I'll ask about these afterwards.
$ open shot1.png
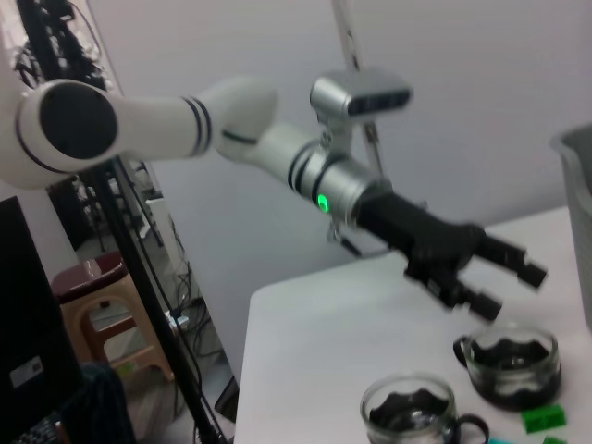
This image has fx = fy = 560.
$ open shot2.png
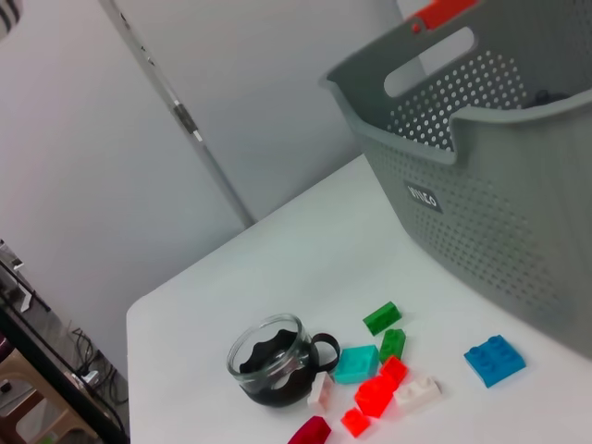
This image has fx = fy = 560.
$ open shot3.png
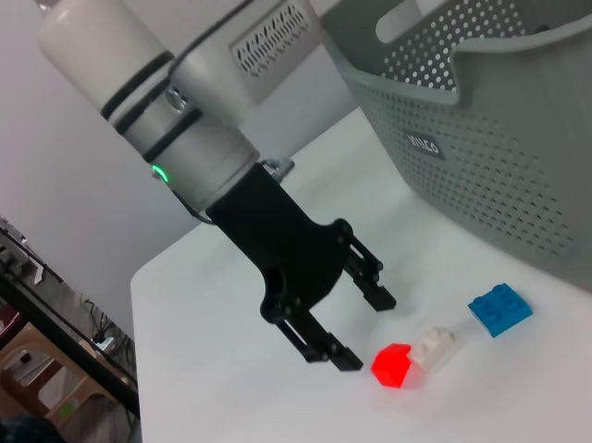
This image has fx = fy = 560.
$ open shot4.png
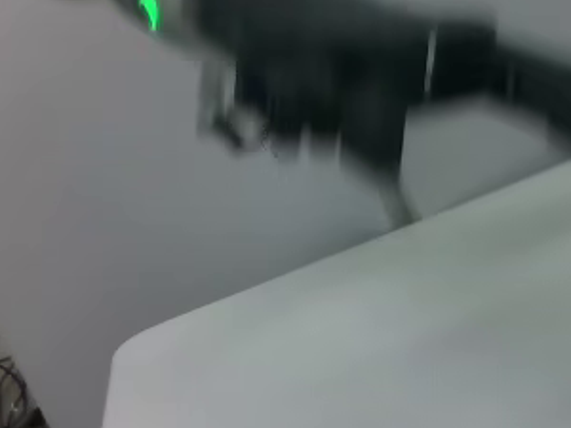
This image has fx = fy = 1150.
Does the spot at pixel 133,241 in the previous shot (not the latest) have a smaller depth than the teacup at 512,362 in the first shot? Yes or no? no
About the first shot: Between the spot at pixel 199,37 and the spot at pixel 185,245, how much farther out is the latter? 11.5 centimetres
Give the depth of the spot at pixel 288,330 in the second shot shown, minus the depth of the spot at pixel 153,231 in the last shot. -33.1 centimetres
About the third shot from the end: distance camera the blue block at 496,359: 39.9 centimetres
